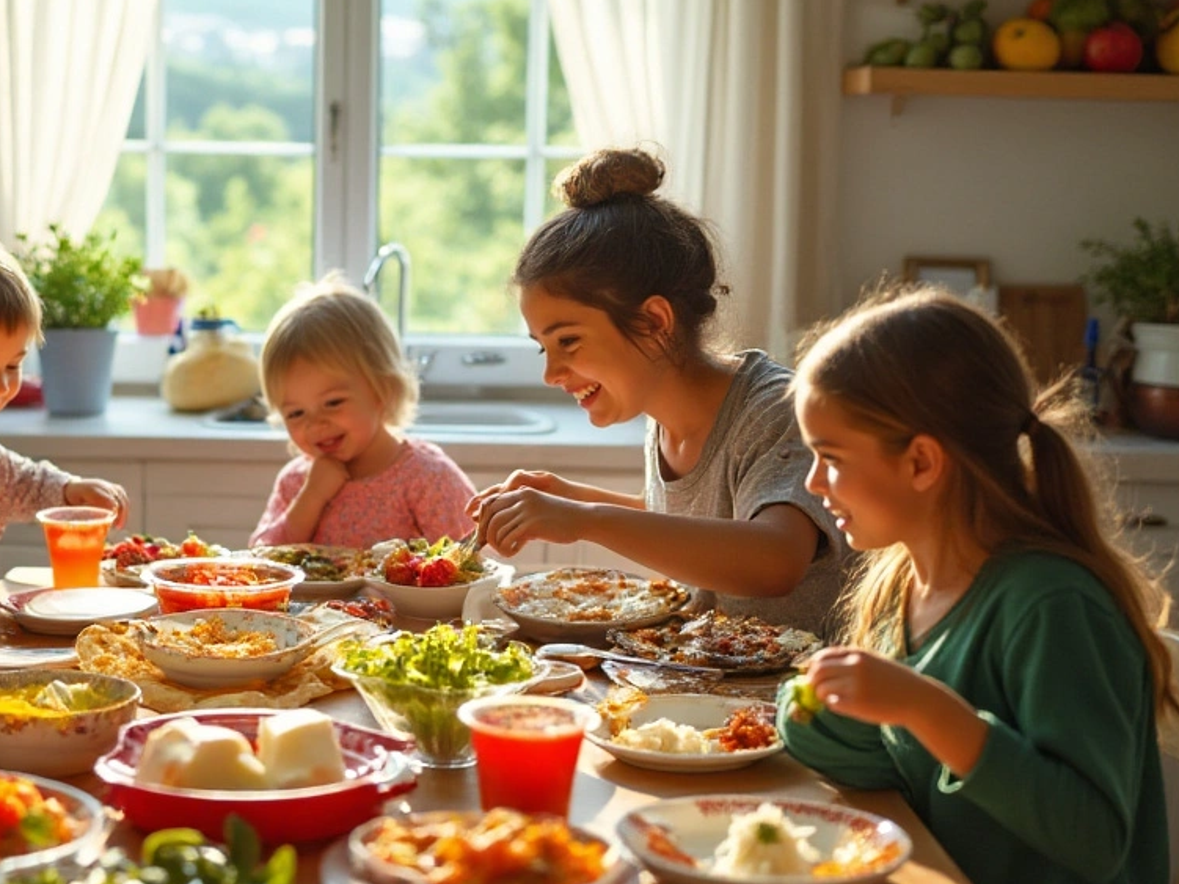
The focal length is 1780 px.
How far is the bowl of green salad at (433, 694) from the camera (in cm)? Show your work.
Endpoints: (336, 660), (471, 765)
Actual size ≈ 15.3 cm
Size in pixels = √((471 − 336)² + (765 − 660)²) = 171 px
Depth = focal length × actual size ÷ size in pixels = 1780 × 15.3 ÷ 171 = 159.3 cm
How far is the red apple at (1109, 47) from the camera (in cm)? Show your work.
Endpoints: (1082, 49), (1144, 49)
Actual size ≈ 12.4 cm
Size in pixels = 1144 − 1082 = 62 px
Depth = focal length × actual size ÷ size in pixels = 1780 × 12.4 ÷ 62 = 356.0 cm
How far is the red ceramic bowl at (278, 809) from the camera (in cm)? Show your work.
Endpoints: (103, 755), (414, 787)
Actual size ≈ 24.0 cm
Size in pixels = √((414 − 103)² + (787 − 755)²) = 313 px
Depth = focal length × actual size ÷ size in pixels = 1780 × 24.0 ÷ 313 = 136.5 cm
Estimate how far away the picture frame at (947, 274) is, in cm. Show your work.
Endpoints: (902, 276), (993, 279)
Actual size ≈ 19.8 cm
Size in pixels = √((993 − 902)² + (279 − 276)²) = 91 px
Depth = focal length × actual size ÷ size in pixels = 1780 × 19.8 ÷ 91 = 387.3 cm
